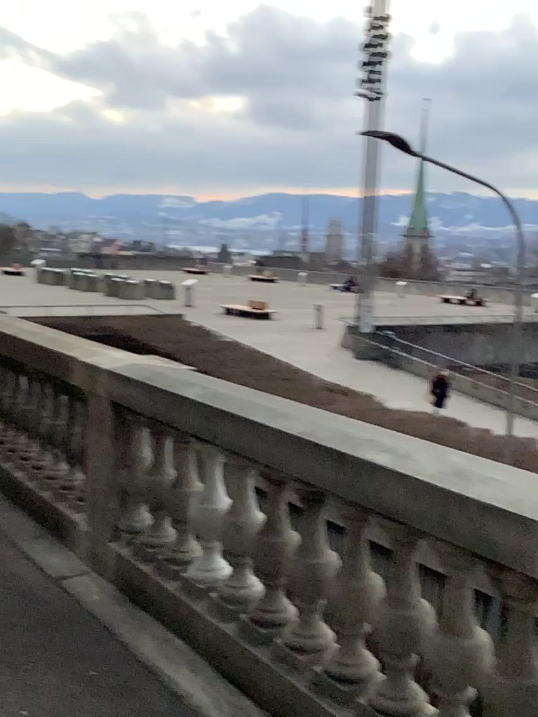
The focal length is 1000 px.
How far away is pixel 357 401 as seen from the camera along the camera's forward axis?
3.54 metres

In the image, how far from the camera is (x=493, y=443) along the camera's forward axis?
9.99ft

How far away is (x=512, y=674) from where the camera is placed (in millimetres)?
2662

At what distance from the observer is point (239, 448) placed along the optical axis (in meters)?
3.91

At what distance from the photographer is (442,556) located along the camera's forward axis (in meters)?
2.89

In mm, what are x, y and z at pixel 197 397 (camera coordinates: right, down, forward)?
(-291, 157, 4089)

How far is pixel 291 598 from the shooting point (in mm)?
3695

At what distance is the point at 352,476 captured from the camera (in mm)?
3169

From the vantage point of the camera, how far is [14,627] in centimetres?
423

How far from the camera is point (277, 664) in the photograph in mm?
3646
